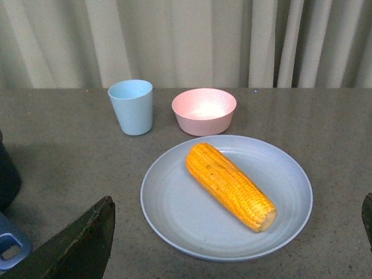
Could you estimate how far the plate @ (176, 211) is from the camera in cm? Digits only. 38.8
Estimate the corn @ (229, 186)'s real width, not how big it looks in the image. Measure in cm. Digits only. 4.7
The corn @ (229, 186) and the plate @ (176, 211): distance in cm? Digits only. 8.0
